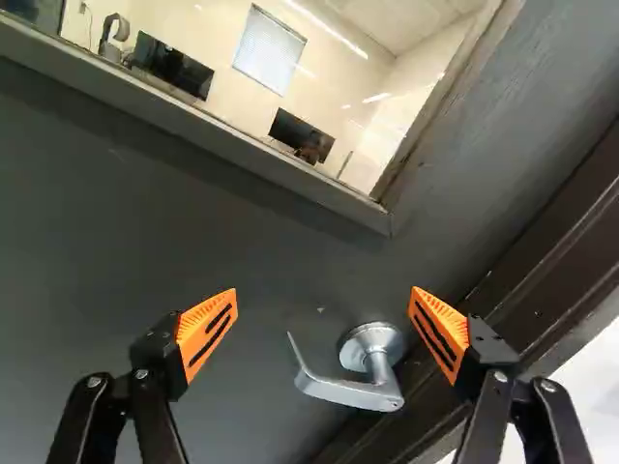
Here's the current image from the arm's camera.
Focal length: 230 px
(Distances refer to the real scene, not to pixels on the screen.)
The vector from pixel [448, 84] to pixel [123, 122] has a length of 253 mm.
Pixel [343, 364] lies at roughly 298 mm from the camera.
Given pixel [123, 122] and pixel [440, 351], the farther one from the lens is pixel [123, 122].
The 3D distance between pixel [343, 364] and pixel [440, 351] comes to 188 mm.
Between pixel [507, 299] and pixel [448, 84], the object deeper in the scene is pixel [507, 299].
The distance of pixel [507, 299] from pixel [208, 372] is about 351 mm.
The camera is separated from pixel [208, 372] by 286 mm.
The photo places pixel [545, 117] at a depth of 193 mm.
